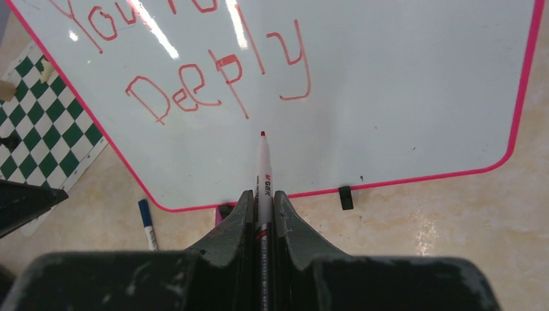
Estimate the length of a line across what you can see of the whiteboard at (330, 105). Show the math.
Actual size ≈ 42.8 cm
Edges: (84, 105), (521, 105)
Size in pixels = 521 − 84 = 437 px
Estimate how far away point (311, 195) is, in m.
0.36
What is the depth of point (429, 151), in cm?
28.5
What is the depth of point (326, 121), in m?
0.28
